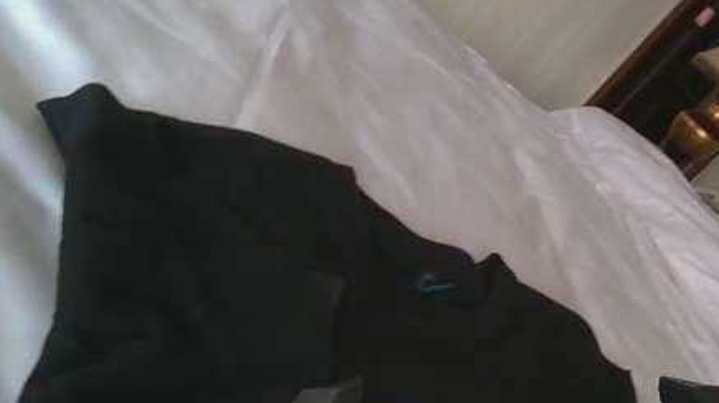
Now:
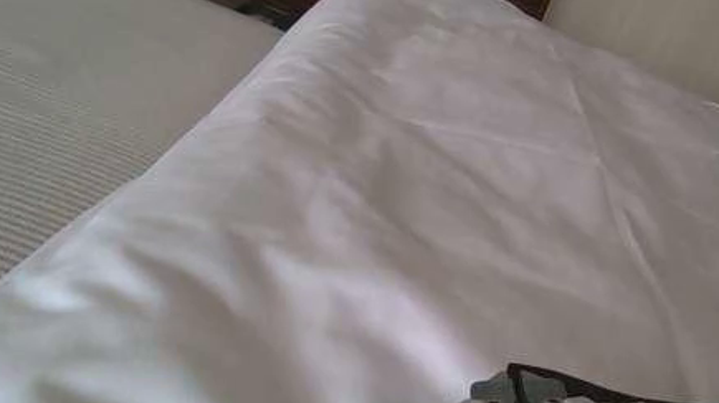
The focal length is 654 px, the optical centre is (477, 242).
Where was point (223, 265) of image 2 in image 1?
out of view
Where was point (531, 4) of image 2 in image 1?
out of view
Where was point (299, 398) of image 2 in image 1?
out of view
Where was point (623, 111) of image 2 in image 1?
[354, 1]
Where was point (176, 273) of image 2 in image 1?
out of view
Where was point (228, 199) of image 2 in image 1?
out of view
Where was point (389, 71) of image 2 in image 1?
out of view
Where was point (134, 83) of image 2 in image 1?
out of view
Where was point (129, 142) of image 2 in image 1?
out of view
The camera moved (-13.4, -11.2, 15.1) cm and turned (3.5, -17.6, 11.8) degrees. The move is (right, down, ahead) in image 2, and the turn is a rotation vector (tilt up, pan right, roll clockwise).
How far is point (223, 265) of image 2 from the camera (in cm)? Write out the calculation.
Match in image 1: out of view, so can't triangulate
Depth ≈ 28.5 cm
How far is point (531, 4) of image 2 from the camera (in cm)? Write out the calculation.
Match in image 1: out of view, so can't triangulate
Depth ≈ 269.4 cm
